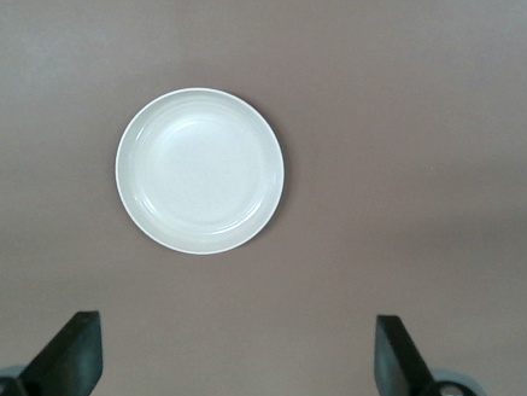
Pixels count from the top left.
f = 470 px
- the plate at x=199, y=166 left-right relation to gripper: left
